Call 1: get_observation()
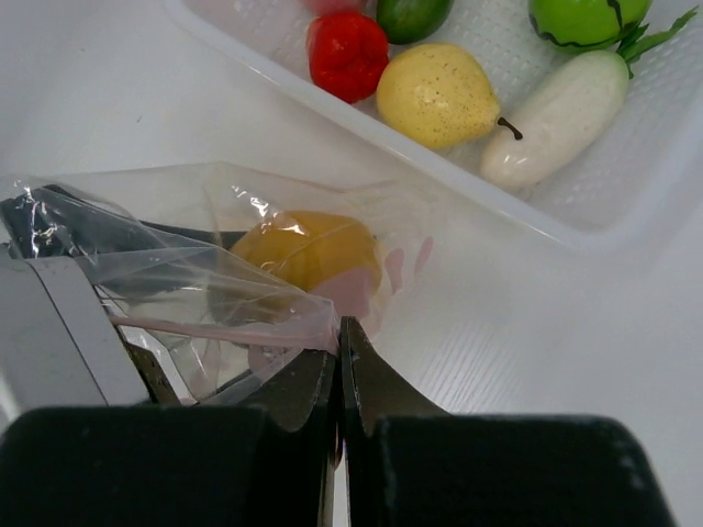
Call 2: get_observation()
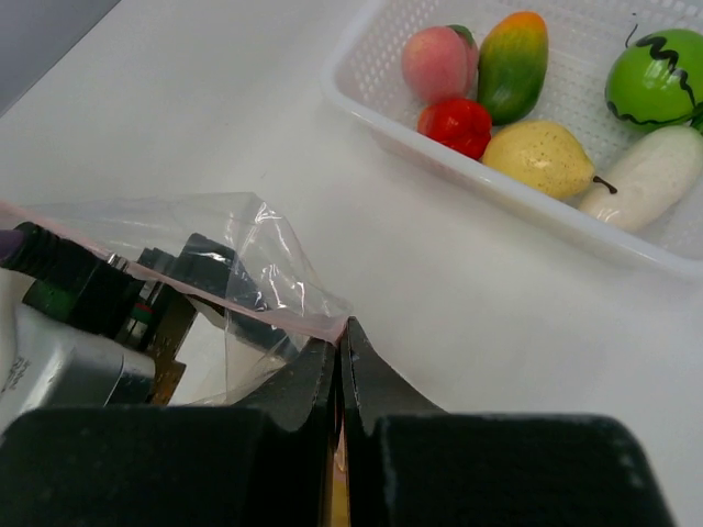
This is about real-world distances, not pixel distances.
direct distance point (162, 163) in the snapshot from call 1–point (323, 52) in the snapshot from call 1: 17.5 cm
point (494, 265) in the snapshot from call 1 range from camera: 35.8 cm
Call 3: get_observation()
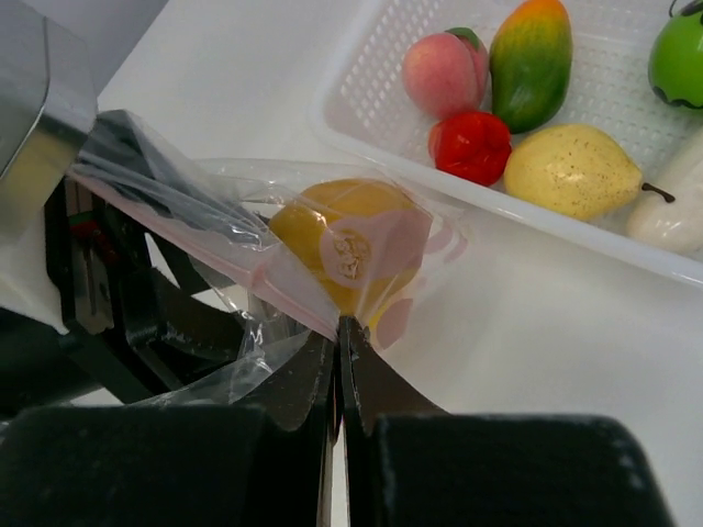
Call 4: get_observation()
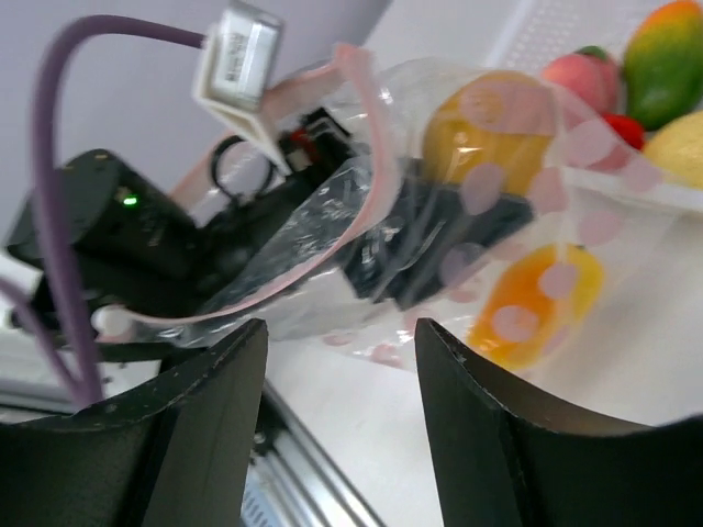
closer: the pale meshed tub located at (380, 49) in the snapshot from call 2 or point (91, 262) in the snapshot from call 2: point (91, 262) in the snapshot from call 2
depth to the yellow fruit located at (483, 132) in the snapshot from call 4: 21.2 cm
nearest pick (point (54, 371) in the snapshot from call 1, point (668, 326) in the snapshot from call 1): point (54, 371) in the snapshot from call 1
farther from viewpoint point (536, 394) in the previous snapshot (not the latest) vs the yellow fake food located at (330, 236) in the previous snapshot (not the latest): point (536, 394) in the previous snapshot (not the latest)
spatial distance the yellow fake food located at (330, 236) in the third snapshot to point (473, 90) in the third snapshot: 25.5 cm
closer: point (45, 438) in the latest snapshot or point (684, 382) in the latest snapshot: point (45, 438) in the latest snapshot
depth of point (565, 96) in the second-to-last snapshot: 35.0 cm
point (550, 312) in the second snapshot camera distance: 38.0 cm
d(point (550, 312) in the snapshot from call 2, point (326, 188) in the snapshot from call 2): 24.7 cm
